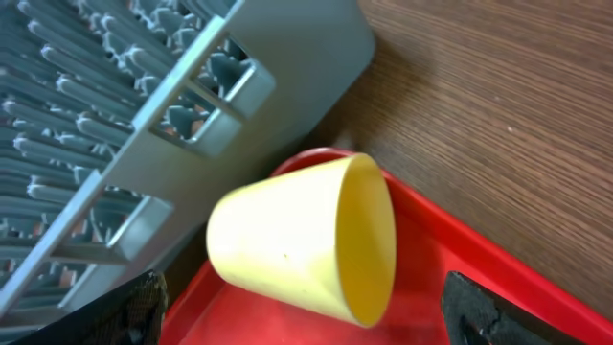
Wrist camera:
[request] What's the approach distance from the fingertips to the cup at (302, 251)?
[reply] 2.8 centimeters
